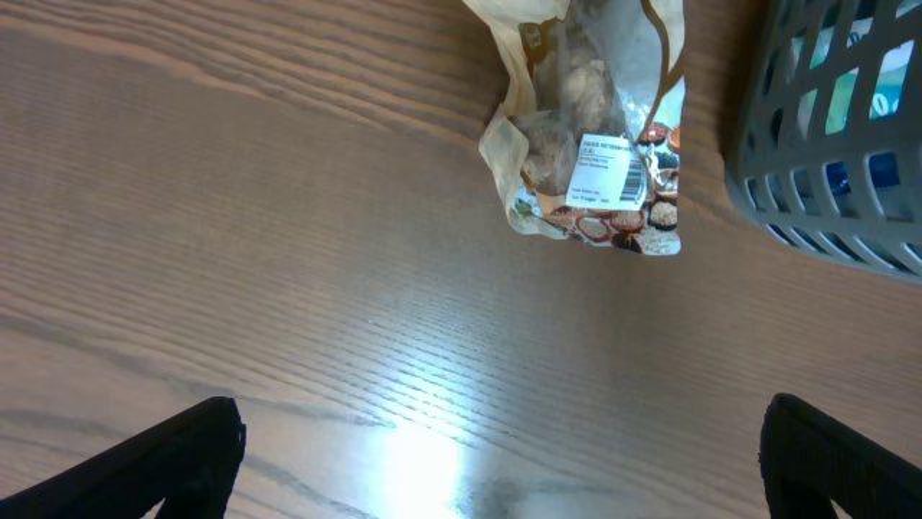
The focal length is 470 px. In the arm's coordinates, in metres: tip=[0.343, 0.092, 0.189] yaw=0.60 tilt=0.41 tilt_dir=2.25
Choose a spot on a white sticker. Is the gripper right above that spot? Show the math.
White sticker: at (610, 175)
Where the gripper would land: (474, 296)
Offset right in the image: about 0.075 m
Offset up in the image: about 0.073 m
Image right, in the arm's axes = (cos(yaw), sin(yaw)) = (cos(0.60), sin(0.60)) = (0.825, 0.565)
Image up, in the arm's axes = (-sin(yaw), cos(yaw)) = (-0.565, 0.825)
Move = offset right * image right + offset up * image up = 0.075 * (0.825, 0.565) + 0.073 * (-0.565, 0.825) = (0.021, 0.103) m
Target = tip + move = (0.343, 0.092) + (0.021, 0.103) = (0.364, 0.195) m
Length of the move = sqrt(0.021^2 + 0.103^2) = 0.105 m
Lined up (within 0.02 m)? 0.105 >= 0.02, so no
